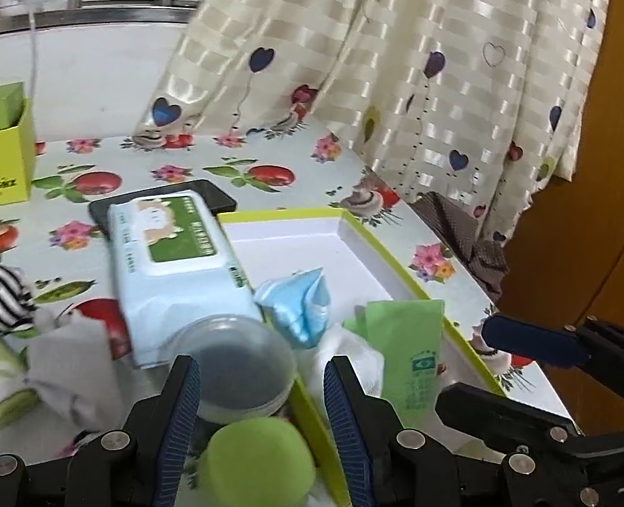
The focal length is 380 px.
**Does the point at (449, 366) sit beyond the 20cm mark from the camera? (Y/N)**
Y

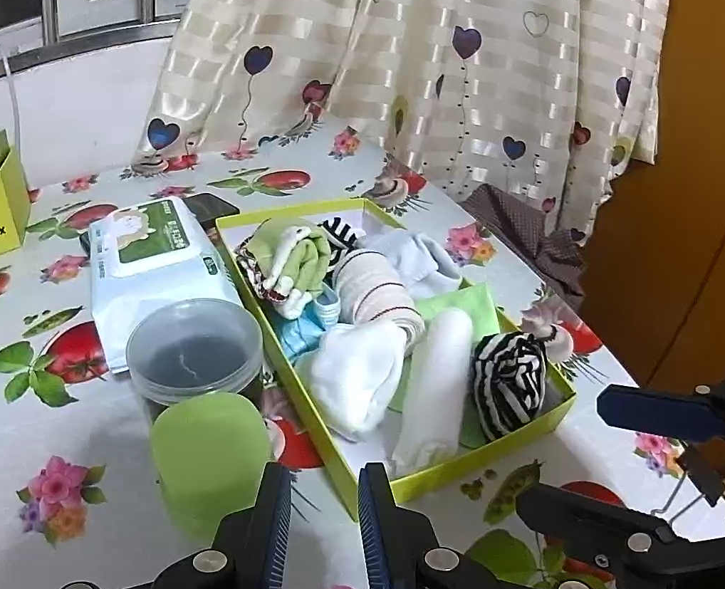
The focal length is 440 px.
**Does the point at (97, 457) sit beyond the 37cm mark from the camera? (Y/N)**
N

